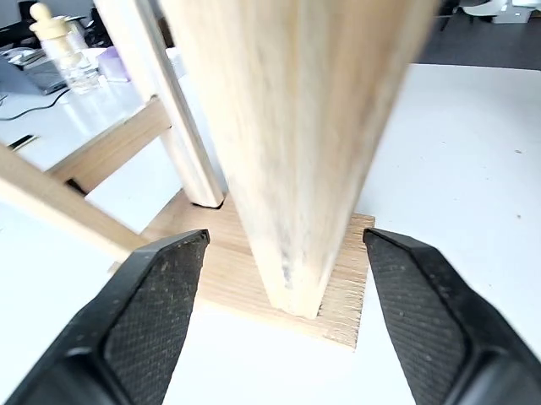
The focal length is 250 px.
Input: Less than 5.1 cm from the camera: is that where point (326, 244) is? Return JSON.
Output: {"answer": false}
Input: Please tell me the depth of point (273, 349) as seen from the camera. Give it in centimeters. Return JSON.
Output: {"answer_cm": 20.6}
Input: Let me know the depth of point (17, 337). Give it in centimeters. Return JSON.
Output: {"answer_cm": 23.5}
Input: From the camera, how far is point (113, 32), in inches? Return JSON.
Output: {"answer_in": 6.9}
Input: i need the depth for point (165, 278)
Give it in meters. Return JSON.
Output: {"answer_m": 0.071}
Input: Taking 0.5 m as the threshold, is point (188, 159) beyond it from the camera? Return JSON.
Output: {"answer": false}
